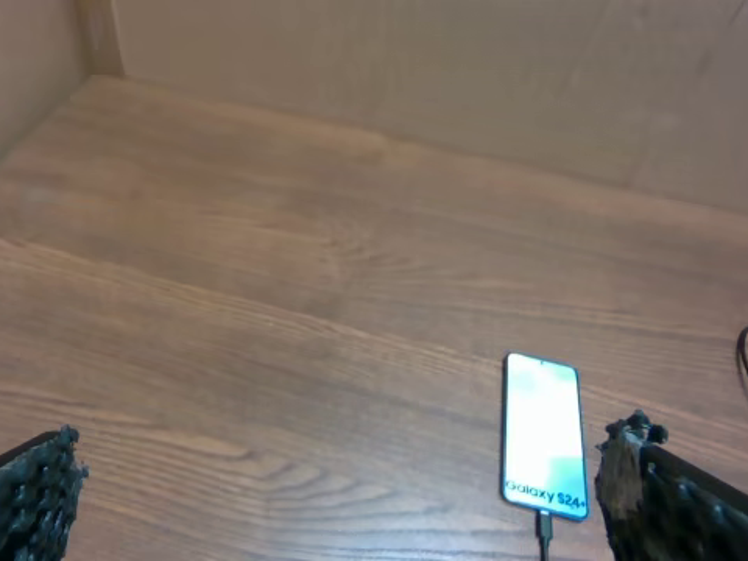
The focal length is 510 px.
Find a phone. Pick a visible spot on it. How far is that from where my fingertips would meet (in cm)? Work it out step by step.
Where the fingertips would meet: at (315, 461), depth ≈ 9.5 cm
Phone: at (543, 482), depth ≈ 45.8 cm
Forward = object depth − fingertip depth = 45.8 − 9.5 = 36.3 cm
Right of the fingertips ≈ 20.3 cm
Down from the fingertips ≈ 14.9 cm
Distance = √(forward² + right² + down²) = √(36.3² + 20.3² + 14.9²) = 44.2 cm
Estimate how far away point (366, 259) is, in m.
0.62
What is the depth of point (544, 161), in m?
0.77
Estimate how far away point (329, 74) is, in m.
0.75
